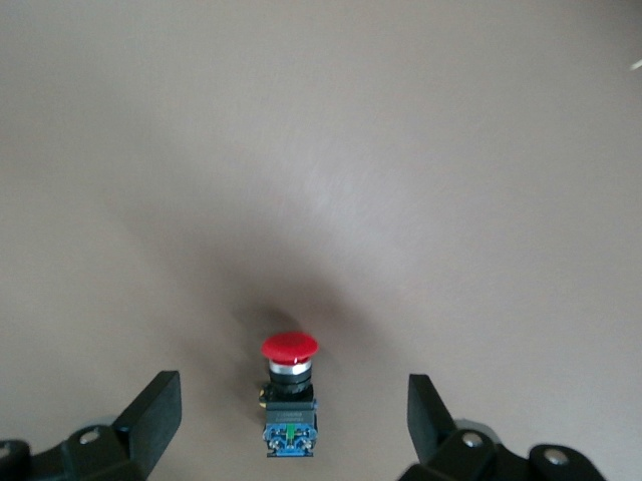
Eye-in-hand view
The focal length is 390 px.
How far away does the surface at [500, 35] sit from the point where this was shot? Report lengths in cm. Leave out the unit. 27.5
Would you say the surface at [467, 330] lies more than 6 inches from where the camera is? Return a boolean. true
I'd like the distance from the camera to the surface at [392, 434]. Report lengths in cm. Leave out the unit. 28.7
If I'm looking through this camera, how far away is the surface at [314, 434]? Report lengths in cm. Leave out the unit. 25.7
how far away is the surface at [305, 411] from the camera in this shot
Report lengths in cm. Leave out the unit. 25.6
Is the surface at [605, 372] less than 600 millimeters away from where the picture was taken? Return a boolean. true
